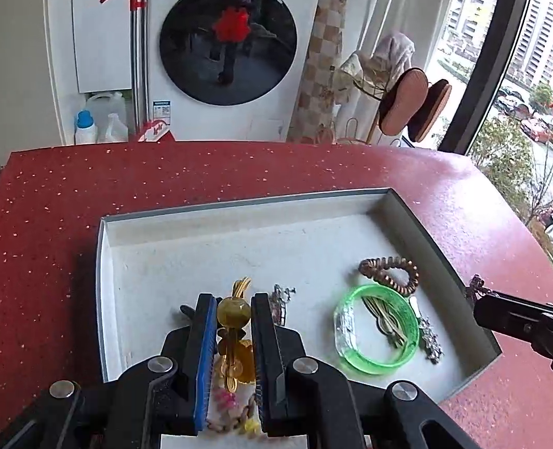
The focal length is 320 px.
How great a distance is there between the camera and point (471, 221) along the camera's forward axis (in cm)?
39.7

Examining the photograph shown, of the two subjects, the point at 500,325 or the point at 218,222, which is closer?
the point at 500,325

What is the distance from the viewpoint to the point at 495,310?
148 millimetres

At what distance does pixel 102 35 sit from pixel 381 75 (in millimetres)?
963

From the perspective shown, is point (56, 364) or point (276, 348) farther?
point (56, 364)

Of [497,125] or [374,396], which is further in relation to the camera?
[497,125]

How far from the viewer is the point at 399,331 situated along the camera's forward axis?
0.792 feet

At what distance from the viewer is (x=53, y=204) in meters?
0.268

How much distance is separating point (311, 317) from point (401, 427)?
0.627 feet

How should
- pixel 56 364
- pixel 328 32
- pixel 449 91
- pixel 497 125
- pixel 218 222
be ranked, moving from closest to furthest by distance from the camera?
pixel 56 364 < pixel 218 222 < pixel 449 91 < pixel 328 32 < pixel 497 125

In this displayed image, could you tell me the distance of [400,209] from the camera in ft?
1.074

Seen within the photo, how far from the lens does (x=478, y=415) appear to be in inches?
8.04

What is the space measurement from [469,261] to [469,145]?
94.6 centimetres

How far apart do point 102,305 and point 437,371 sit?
0.266 m

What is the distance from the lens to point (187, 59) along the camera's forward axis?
39.12 inches

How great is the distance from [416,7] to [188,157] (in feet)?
3.557

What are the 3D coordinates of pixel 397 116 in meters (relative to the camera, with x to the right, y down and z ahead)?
(0.382, -0.330, 0.906)

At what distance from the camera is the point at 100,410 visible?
58 mm

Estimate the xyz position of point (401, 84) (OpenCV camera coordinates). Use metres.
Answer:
(0.380, -0.407, 0.837)

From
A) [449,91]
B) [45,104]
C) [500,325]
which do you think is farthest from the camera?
[449,91]

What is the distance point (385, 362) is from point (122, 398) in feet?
0.712

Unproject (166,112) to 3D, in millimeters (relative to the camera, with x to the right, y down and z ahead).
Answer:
(-417, -437, 1134)

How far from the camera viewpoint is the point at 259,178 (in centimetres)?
36.0
